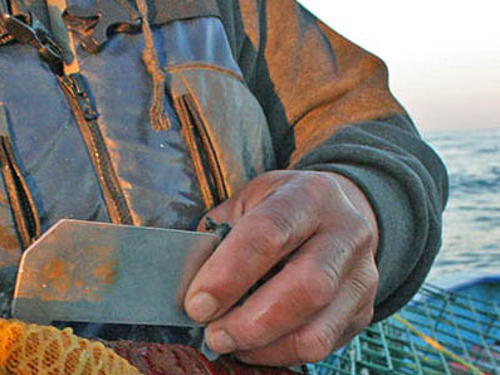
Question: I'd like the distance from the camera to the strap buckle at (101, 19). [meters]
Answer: 0.476m or so.

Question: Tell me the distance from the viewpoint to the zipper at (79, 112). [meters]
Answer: It's 0.465m away.

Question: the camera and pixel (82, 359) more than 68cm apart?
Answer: no

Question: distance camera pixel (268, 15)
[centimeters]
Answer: About 62.3cm from the camera.

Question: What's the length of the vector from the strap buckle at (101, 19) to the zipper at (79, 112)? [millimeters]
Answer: I'd say 63mm.

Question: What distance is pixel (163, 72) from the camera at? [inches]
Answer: About 19.4in.

